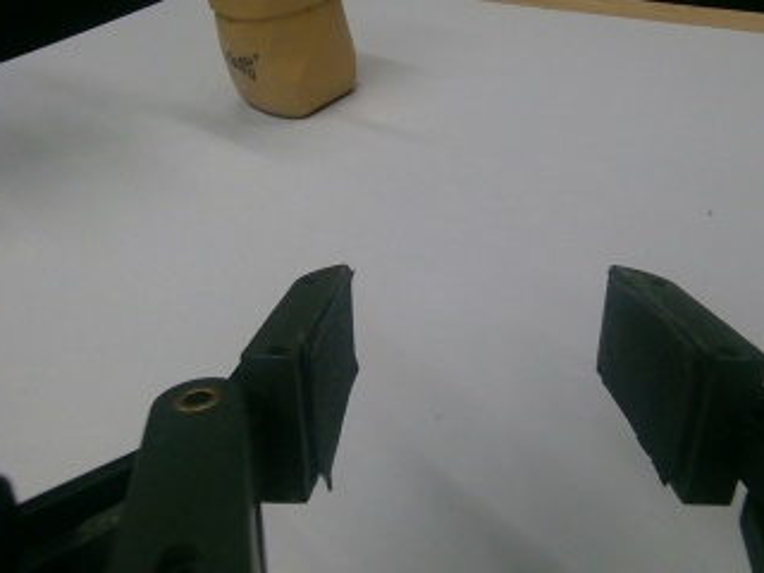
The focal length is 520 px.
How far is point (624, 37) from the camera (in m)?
0.339
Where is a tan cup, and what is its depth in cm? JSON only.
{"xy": [285, 37], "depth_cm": 28.1}
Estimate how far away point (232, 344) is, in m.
0.192
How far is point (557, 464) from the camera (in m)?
0.144
